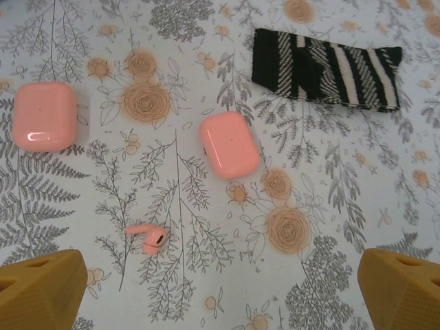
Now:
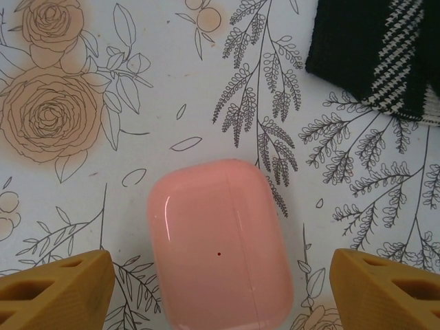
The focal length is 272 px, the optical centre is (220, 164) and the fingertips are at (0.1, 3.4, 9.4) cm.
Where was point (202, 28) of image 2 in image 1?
[207, 67]
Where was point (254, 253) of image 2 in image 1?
[244, 140]
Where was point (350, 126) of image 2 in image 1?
[272, 102]
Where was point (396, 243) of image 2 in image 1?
[296, 145]
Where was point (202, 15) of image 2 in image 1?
[206, 62]
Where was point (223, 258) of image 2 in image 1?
[233, 142]
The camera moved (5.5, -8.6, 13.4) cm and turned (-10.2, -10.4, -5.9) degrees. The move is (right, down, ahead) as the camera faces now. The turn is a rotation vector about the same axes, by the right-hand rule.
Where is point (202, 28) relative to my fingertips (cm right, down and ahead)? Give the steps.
In image 1: (207, 67)
Lens distortion: small
Corrected for the turn = (207, 67) rotated by (10.2, 10.4, 5.9) degrees = (271, 8)
Disparity in x = 271 - 202 = 69 px
Pixels from centre = 271 - 220 = 51 px
Depth = (focal length × move right - pixels from centre × move ahead) / disparity = (272 × 5.5 - 51 × 13.4) / 69 = (1496 - 683.4) / 69 = 812.6 / 69 = 11.8 cm
Right of the camera = (x - centre x) × depth / focal length = (202 - 220) × 11.8 / 272 = -0.8 cm
Down from the camera = (y - centre y) × depth / focal length = (28 - 164) × 11.8 / 272 = -5.9 cm
From the fingertips = (right, down, depth) - fingertips = (-0.8, -5.9, 11.8) - (0.1, 3.4, 9.4) = (-0.9, -9.3, 2.4) cm
Between the fingers? no
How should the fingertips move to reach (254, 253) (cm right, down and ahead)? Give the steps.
In image 1: (244, 140)
Lens distortion: small
Corrected for the turn = (244, 140) rotated by (10.2, 10.4, 5.9) degrees = (302, 94)
Disparity in y = 94 - 253 = -159 px
Pixels from centre = 94 - 164 = -70 px
Depth = (focal length × move down - pixels from centre × move ahead) / disparity = (272 × (-8.6) - (-70) × 13.4) / (-159) = (-2339.2 - (-938)) / (-159) = -1401.2 / (-159) = 8.8 cm
Right of the camera = (x - centre x) × depth / focal length = (254 - 220) × 8.8 / 272 = 1.1 cm
Down from the camera = (y - centre y) × depth / focal length = (253 - 164) × 8.8 / 272 = 2.9 cm
From the fingertips = (right, down, depth) - fingertips = (1.1, 2.9, 8.8) - (0.1, 3.4, 9.4) = (1.0, -0.5, -0.6) cm
Between the fingers? yes
